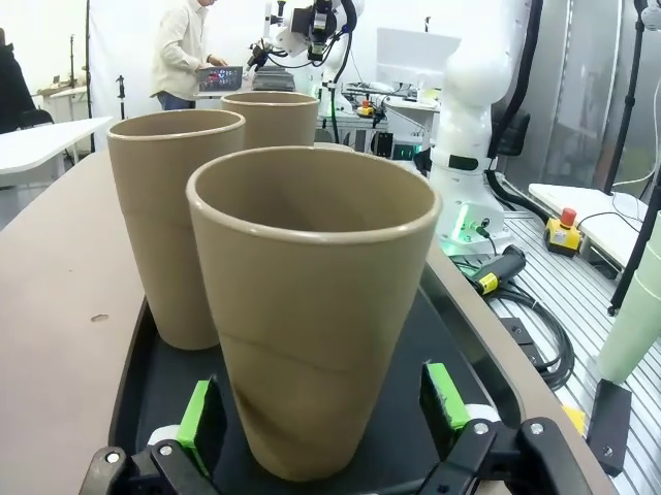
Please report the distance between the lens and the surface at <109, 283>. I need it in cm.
I'd say 32.2 centimeters.
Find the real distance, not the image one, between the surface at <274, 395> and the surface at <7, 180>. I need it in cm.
Straight line: 115.5 centimeters.
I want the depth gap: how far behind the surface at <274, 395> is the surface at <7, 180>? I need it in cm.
Something like 66.7 centimeters.
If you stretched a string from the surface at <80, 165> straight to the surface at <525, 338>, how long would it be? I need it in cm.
About 85.6 centimeters.
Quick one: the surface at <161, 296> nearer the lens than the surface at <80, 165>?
yes
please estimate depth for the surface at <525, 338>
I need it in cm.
It's about 48.8 centimeters away.
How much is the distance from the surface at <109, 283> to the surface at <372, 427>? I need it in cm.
~27.2 centimeters
